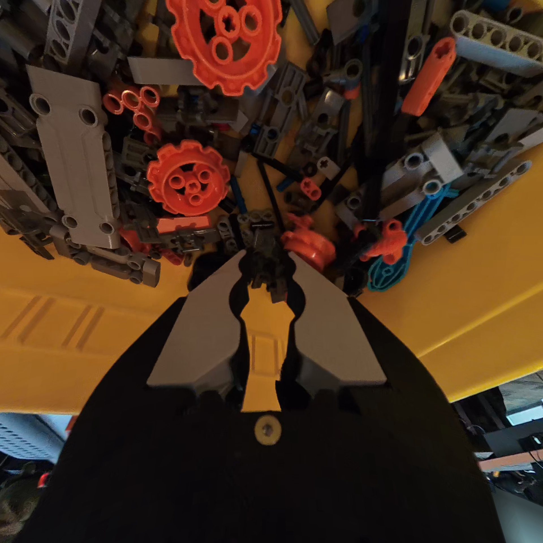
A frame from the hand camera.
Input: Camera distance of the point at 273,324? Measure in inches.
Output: 6.8in
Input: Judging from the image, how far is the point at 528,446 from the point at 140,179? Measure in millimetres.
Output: 1759mm
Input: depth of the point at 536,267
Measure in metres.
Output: 0.101m
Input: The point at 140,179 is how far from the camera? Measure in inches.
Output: 4.5in
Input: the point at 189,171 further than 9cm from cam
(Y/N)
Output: Y
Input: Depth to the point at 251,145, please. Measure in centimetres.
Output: 11.8cm
